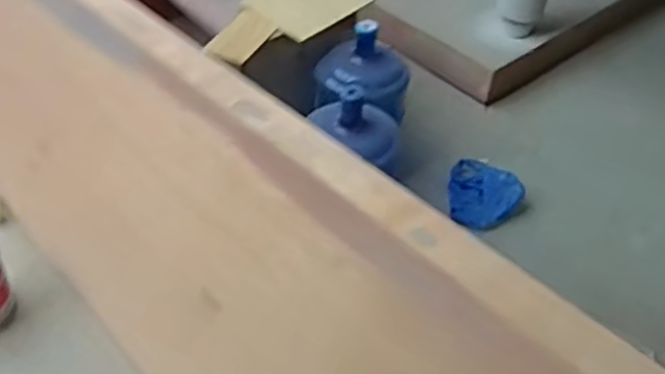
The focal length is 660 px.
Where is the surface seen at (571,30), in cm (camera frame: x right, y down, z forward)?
(76.4, -50.5, 219.3)

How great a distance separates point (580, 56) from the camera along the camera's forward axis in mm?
2274

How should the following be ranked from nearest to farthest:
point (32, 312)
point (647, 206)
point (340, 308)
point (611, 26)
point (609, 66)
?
1. point (340, 308)
2. point (32, 312)
3. point (647, 206)
4. point (609, 66)
5. point (611, 26)

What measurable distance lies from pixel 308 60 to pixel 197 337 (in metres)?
0.83

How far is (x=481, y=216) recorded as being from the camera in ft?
6.21

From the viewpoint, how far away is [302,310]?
1041 mm

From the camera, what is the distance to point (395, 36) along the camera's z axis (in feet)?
7.15

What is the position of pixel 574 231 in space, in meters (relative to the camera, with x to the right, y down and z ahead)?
(0.686, 0.125, 1.972)

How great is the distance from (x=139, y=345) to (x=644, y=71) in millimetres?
1643

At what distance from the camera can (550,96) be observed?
6.869ft

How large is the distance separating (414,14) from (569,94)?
21.76 inches

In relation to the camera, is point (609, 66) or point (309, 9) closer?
point (309, 9)

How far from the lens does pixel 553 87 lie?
6.892 ft

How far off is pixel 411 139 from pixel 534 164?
40.2 cm

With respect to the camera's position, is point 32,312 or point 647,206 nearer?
point 32,312

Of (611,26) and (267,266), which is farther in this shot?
(611,26)

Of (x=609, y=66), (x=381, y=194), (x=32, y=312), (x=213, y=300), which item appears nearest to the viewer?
(x=381, y=194)

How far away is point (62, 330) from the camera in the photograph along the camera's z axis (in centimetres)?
152.5

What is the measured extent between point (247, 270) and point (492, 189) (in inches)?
38.31

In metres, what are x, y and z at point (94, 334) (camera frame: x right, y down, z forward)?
(-0.540, 0.335, 1.473)

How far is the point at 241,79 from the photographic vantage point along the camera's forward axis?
1.00 metres

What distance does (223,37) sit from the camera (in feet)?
5.60

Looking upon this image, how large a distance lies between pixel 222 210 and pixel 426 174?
4.131ft
